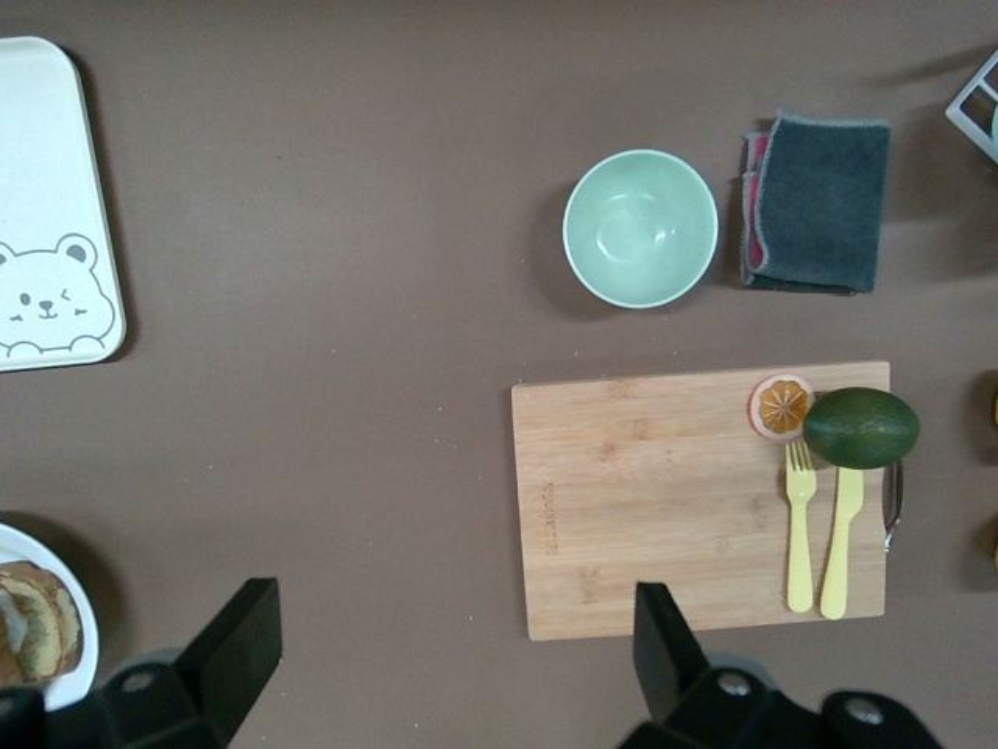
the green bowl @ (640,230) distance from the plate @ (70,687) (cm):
65.4
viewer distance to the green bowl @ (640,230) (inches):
19.8
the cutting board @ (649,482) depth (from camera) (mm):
531
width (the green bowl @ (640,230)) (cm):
11.8
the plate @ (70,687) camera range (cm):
54.8
